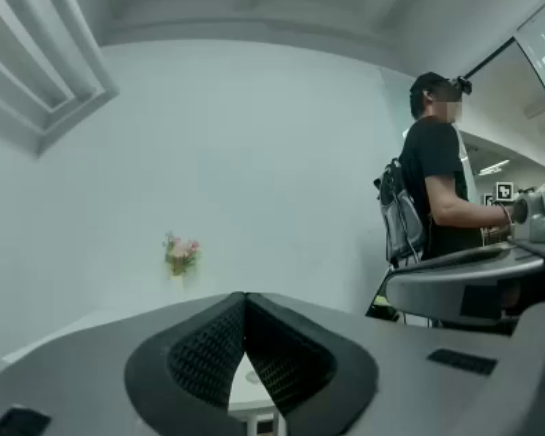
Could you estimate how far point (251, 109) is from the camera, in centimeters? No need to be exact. 113
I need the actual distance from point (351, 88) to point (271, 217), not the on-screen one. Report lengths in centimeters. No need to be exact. 116
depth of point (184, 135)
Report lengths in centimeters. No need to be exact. 102
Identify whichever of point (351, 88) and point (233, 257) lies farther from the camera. point (351, 88)
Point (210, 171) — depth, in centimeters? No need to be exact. 103
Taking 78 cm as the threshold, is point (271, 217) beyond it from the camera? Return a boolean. true
